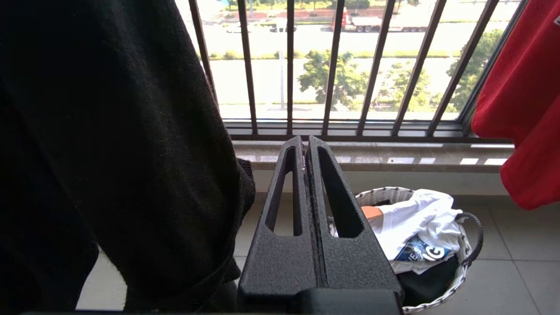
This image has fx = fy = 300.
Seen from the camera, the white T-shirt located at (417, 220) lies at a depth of 34.3 inches.
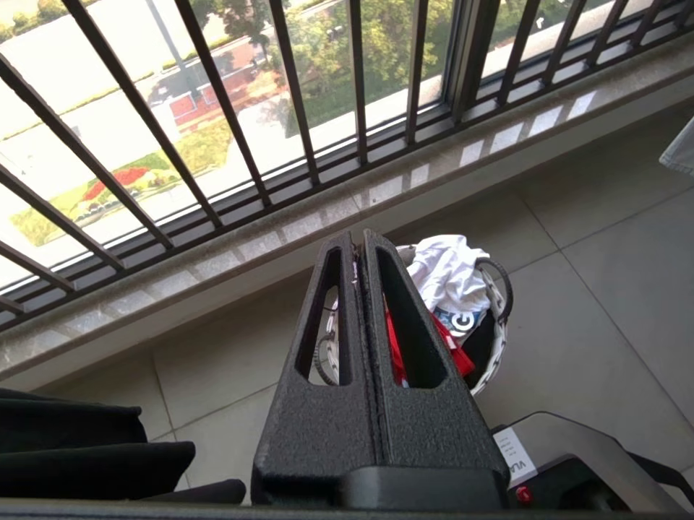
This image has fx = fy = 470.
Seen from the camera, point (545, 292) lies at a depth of 54.4 inches.
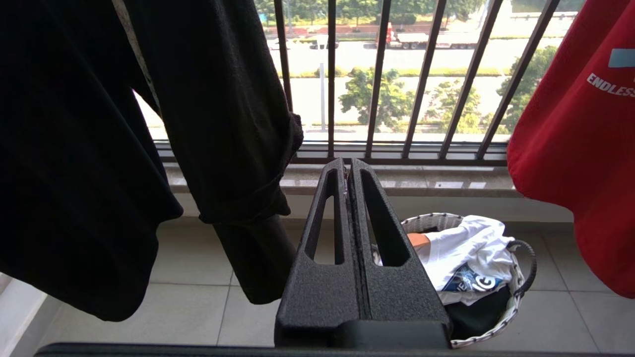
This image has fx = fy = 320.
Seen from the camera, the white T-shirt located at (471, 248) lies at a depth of 34.1 inches.
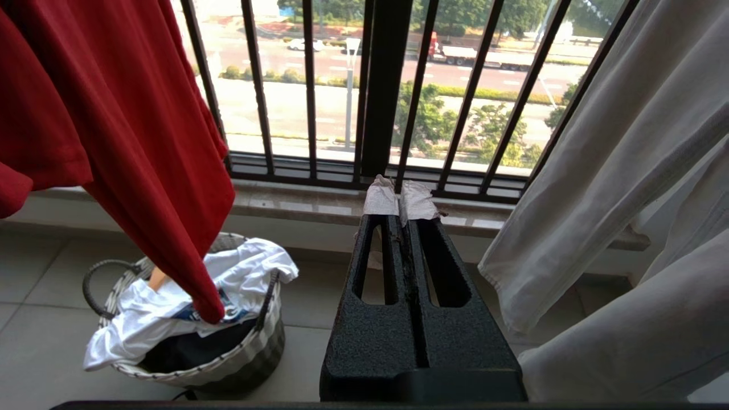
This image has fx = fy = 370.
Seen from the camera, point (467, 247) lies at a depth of 48.3 inches.
